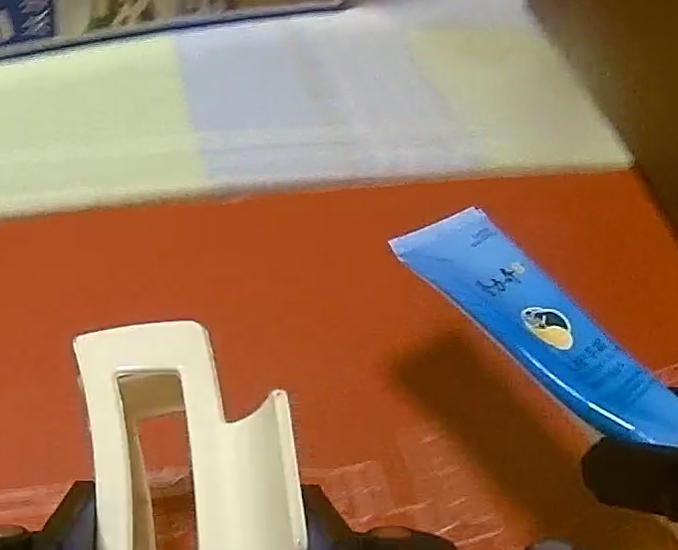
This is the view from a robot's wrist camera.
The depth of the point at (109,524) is 12.9 cm.
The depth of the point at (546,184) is 38.8 cm.
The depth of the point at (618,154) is 42.2 cm.
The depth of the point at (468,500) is 25.8 cm.
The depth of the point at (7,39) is 35.6 cm.
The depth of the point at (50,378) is 25.5 cm.
